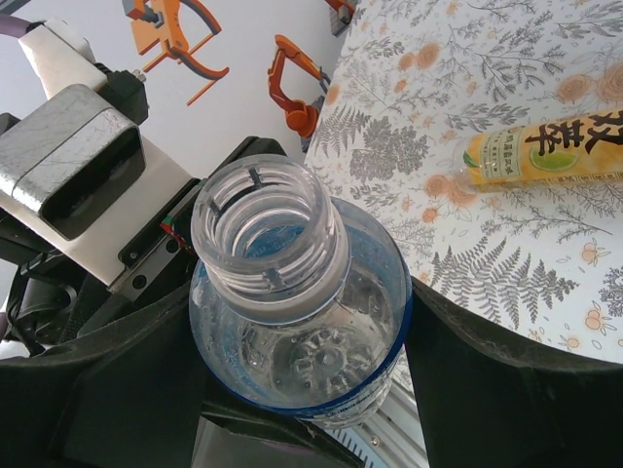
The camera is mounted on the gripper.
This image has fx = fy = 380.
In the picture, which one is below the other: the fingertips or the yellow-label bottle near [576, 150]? The fingertips.
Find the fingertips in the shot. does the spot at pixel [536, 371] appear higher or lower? Lower.
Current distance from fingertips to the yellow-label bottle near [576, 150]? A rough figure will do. Roughly 29 centimetres.
